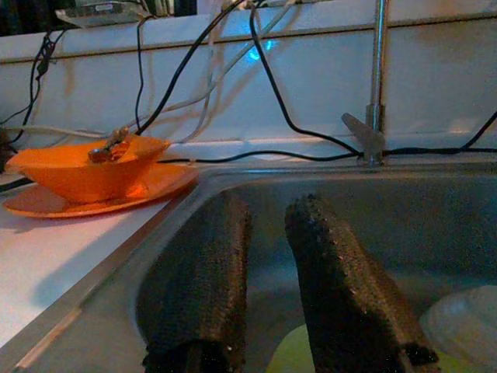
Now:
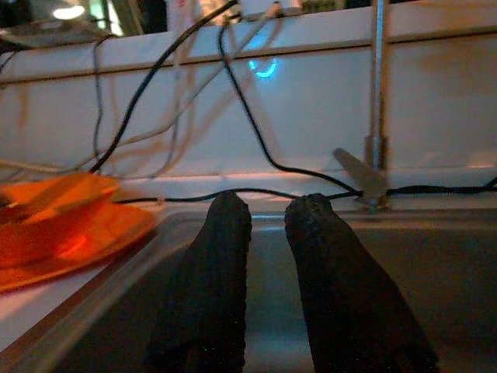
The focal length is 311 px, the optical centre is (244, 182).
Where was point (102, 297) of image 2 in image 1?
[171, 219]
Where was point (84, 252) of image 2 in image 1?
[144, 194]
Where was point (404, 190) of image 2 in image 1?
[397, 151]
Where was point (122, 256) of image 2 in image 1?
[176, 196]
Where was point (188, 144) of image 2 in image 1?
[216, 113]
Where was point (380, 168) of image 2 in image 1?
[378, 130]
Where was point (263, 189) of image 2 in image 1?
[280, 151]
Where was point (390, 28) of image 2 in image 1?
[391, 14]
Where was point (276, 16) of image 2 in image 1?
[295, 3]
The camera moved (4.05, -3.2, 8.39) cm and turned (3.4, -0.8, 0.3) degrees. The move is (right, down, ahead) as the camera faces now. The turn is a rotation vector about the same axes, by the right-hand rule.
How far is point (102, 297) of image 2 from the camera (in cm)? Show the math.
Same point in image 1: (171, 219)
Lens distortion: small
Corrected for the turn = (171, 219) rotated by (-3.4, 0.8, -0.3) degrees = (175, 238)
Parallax in x = 175 − 102 = 73 px
Pixels from centre = 175 − 244 = -69 px
Depth = (focal length × move right − pixels from centre × move ahead) / parallax = (311 × 4.05 − (-69) × 8.39) / 73 = (1259.55 − (-578.91)) / 73 = 1838.46 / 73 = 25.2 cm
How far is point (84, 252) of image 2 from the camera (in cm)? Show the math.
Same point in image 1: (144, 194)
Lens distortion: small
Corrected for the turn = (144, 194) rotated by (-3.4, 0.8, -0.3) degrees = (148, 213)
Parallax in x = 148 − 84 = 64 px
Pixels from centre = 148 − 244 = -96 px
Depth = (focal length × move right − pixels from centre × move ahead) / parallax = (311 × 4.05 − (-96) × 8.39) / 64 = (1259.55 − (-805.44)) / 64 = 2064.99 / 64 = 32.3 cm
